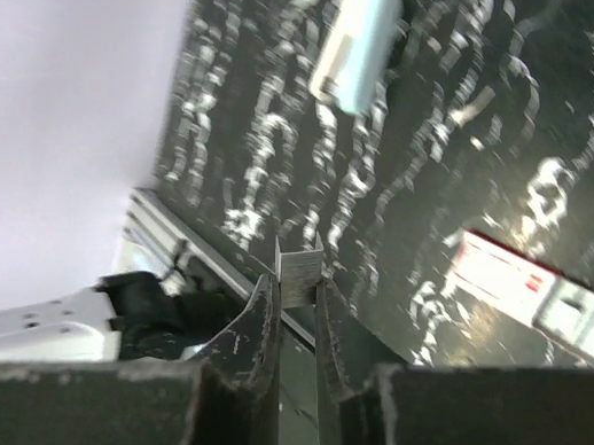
depth of pixel x=553, y=72 (mm) = 292
camera distance difference pixel x=348, y=186 vs pixel x=448, y=289 (mm) = 76
closer to viewer pixel x=182, y=29 vs pixel x=165, y=295 = pixel x=165, y=295
viewer distance to pixel x=265, y=298 (mm) = 119
pixel x=348, y=186–pixel x=189, y=14 distance (mm) = 390
